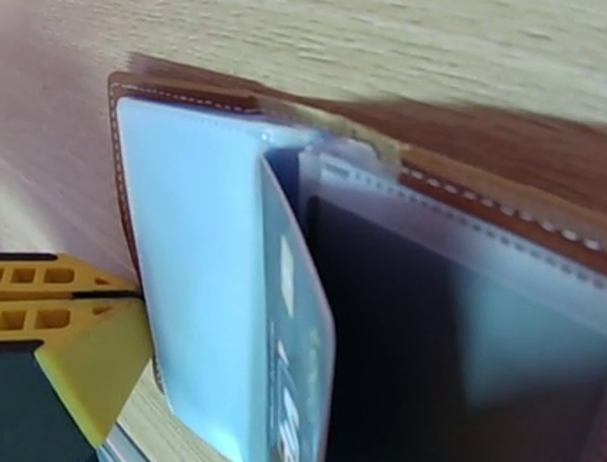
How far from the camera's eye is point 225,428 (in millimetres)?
153

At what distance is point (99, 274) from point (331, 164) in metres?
0.11

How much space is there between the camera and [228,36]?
0.12 meters

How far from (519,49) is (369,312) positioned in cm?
4.8

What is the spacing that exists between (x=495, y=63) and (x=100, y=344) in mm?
121

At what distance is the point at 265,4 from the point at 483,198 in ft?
0.19

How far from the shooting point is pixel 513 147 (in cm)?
7.8

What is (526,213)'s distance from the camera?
7.4cm

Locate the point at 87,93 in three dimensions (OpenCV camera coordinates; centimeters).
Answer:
(-6.9, -4.4, 18.1)

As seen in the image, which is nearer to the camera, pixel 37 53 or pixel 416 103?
pixel 416 103

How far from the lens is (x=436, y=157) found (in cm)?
8.8

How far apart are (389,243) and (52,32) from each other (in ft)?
0.54

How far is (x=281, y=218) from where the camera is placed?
0.334 feet

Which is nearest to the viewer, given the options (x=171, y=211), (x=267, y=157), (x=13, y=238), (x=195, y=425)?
(x=267, y=157)

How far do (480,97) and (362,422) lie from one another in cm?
6.1

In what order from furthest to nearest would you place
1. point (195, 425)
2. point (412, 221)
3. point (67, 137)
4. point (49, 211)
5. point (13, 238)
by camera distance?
point (13, 238)
point (49, 211)
point (67, 137)
point (195, 425)
point (412, 221)

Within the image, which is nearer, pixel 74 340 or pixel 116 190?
pixel 74 340

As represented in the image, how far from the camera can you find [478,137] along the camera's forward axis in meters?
0.08

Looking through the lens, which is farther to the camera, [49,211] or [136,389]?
[49,211]

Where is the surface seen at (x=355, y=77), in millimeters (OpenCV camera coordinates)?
(8, -25, 96)

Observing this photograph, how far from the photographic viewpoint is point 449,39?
0.264 feet

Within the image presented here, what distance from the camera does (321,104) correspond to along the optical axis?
0.340 feet

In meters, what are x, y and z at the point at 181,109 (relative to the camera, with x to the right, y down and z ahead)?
(-0.027, -0.026, 0.128)
